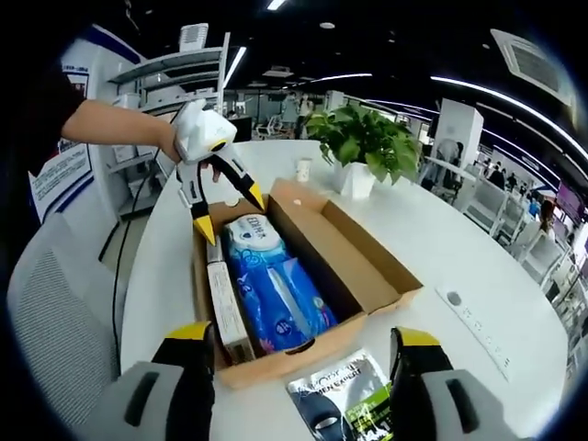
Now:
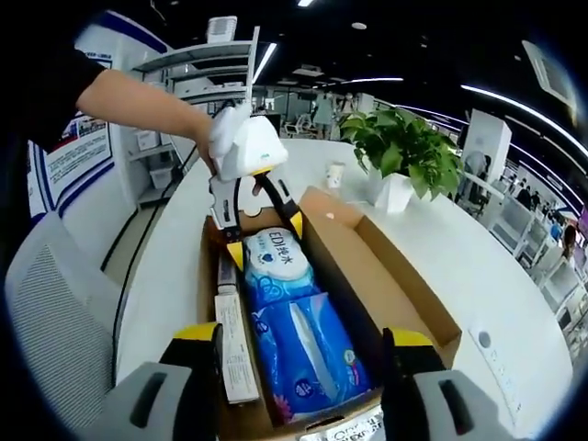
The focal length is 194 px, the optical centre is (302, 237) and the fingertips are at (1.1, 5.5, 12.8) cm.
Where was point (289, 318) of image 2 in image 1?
[268, 277]
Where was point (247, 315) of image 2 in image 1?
[233, 282]
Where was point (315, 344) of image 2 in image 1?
[290, 295]
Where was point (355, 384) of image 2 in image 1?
[325, 324]
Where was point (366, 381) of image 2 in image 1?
[335, 322]
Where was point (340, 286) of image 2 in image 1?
[310, 254]
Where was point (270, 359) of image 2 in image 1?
[254, 312]
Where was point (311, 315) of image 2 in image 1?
[285, 275]
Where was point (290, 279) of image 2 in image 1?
[266, 249]
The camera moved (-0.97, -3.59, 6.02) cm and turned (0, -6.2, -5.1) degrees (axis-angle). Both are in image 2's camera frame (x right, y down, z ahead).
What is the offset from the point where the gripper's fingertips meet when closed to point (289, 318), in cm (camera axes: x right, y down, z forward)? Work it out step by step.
Same point in image 1: (268, 277)
Lens distortion: too large to triangulate
Depth by eye: about 19.3 cm
Right of the camera: about -1.3 cm
Down from the camera: about 8.5 cm
From the fingertips = (right, down, depth) - fingertips = (-1.3, 8.5, 19.3) - (1.1, 5.5, 12.8) = (-2.4, 3.0, 6.5) cm
Between the fingers? no
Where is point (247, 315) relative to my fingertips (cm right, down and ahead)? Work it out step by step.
Same point in image 1: (233, 282)
Lens distortion: too large to triangulate
Depth by eye: about 22.6 cm
Right of the camera: about -7.0 cm
Down from the camera: about 9.9 cm
From the fingertips = (right, down, depth) - fingertips = (-7.0, 9.9, 22.6) - (1.1, 5.5, 12.8) = (-8.1, 4.4, 9.8) cm
Between the fingers? no
